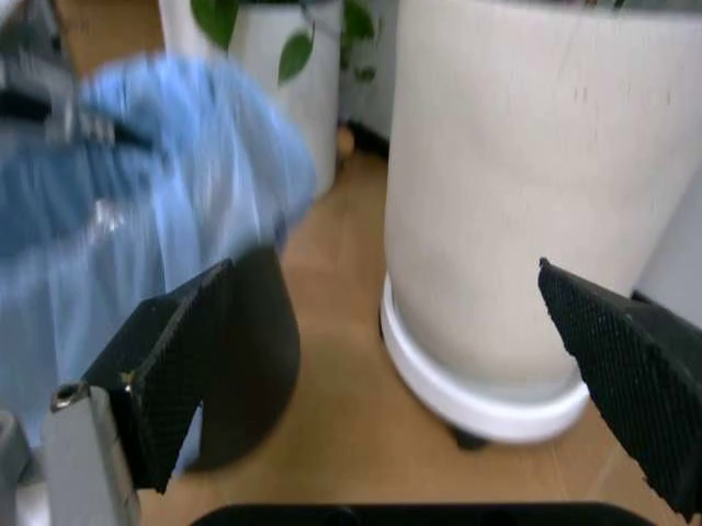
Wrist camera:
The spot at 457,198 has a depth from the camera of 0.441 m.
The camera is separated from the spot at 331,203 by 1.119 m.
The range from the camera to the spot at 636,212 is 0.386 m.
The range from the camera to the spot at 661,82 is 0.321 m.
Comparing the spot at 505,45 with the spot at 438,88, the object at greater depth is the spot at 438,88.
